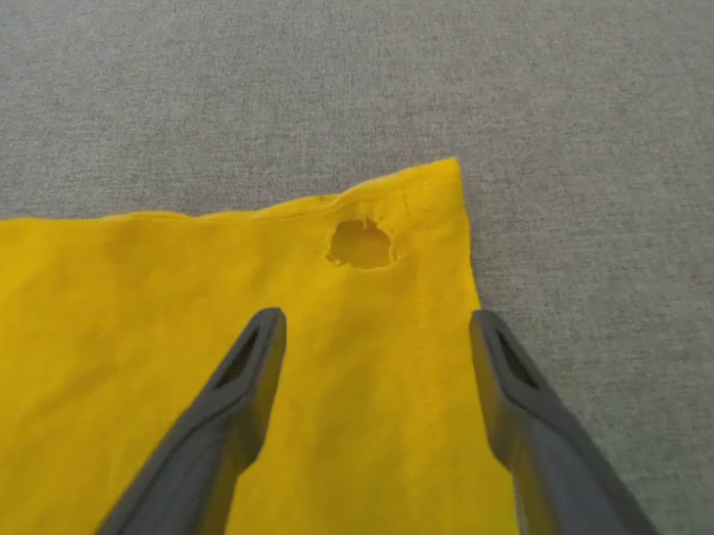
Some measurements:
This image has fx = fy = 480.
depth of the point at (42, 255)
(A) 6.9 centimeters (B) 14.3 centimeters
=> (B) 14.3 centimeters
What's nearer the camera in this picture, the point at (345, 431) or the point at (665, 64)?
(A) the point at (665, 64) (B) the point at (345, 431)
=> (B) the point at (345, 431)
From the camera's point of view, how much farther is the point at (130, 199) than the point at (693, 428)?
(A) 7.5 centimeters (B) 12.9 centimeters (C) 4.4 centimeters (D) 22.2 centimeters
=> (C) 4.4 centimeters
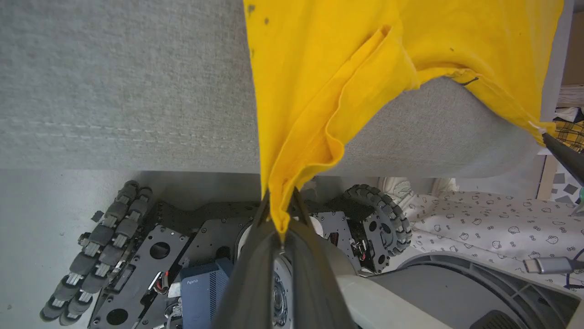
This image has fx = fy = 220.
depth of the garment at (320, 91)
(A) 13.4 centimeters (B) 18.9 centimeters
=> (A) 13.4 centimeters
From the camera's point of view, how much farther is the point at (160, 212) than the point at (123, 224)?
(A) 5.4 centimeters (B) 9.1 centimeters (C) 3.2 centimeters
=> (A) 5.4 centimeters
